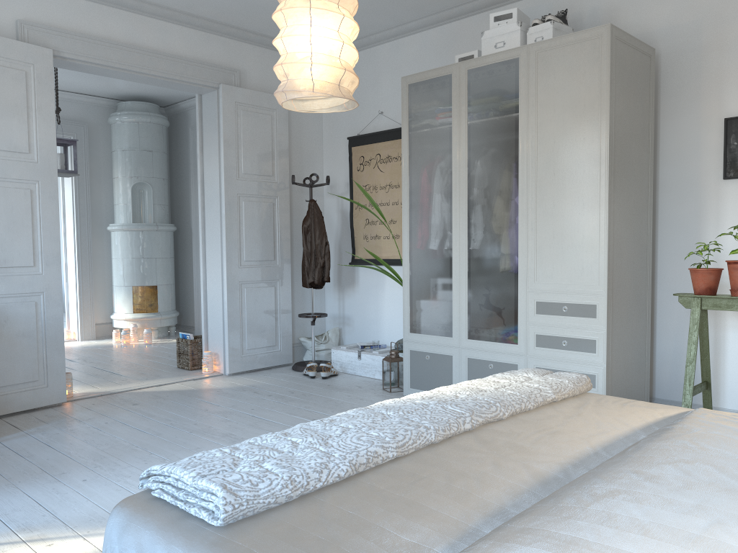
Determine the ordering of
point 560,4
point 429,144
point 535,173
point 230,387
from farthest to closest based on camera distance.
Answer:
1. point 429,144
2. point 230,387
3. point 560,4
4. point 535,173

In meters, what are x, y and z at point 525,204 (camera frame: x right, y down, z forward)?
(0.90, -0.48, 3.68)

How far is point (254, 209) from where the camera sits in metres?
5.33

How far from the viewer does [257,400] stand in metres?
4.37

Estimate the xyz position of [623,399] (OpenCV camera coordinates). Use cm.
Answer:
(82, 36, 205)

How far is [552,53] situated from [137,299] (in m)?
5.46

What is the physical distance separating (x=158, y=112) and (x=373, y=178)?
3.39 metres

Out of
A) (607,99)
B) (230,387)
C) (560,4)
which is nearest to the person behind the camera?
(607,99)

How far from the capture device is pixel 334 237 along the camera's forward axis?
5.92 m

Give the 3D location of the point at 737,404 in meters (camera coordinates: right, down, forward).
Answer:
(2.10, 0.66, 3.64)

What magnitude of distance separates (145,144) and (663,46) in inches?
218

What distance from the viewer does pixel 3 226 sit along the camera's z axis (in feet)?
12.9

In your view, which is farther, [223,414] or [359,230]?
[359,230]

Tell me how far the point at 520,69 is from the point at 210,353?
3.26 metres

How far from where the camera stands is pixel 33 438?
3527 mm

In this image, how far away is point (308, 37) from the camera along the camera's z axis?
7.64 feet

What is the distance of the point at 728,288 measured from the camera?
3.64 metres

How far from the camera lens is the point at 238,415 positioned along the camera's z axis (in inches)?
158

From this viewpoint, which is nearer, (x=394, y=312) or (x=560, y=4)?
(x=560, y=4)

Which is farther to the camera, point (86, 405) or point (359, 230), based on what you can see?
point (359, 230)

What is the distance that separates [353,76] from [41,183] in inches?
105

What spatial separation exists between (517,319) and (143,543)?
5593mm

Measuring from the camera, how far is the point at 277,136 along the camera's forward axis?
5477 mm
